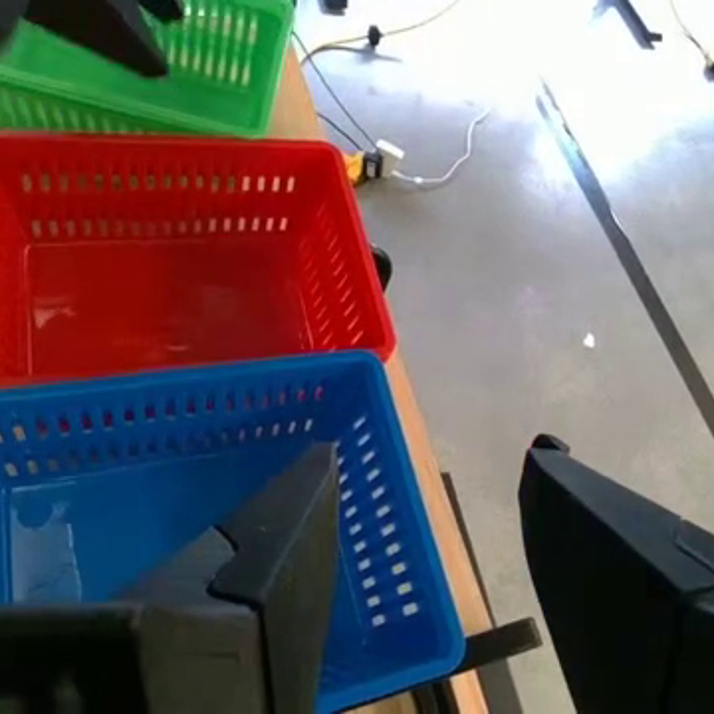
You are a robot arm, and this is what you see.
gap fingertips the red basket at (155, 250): 27 cm
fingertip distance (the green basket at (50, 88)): 28 cm
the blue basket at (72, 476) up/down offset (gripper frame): down by 8 cm
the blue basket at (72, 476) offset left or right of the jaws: left by 13 cm
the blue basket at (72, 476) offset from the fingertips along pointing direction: 13 cm
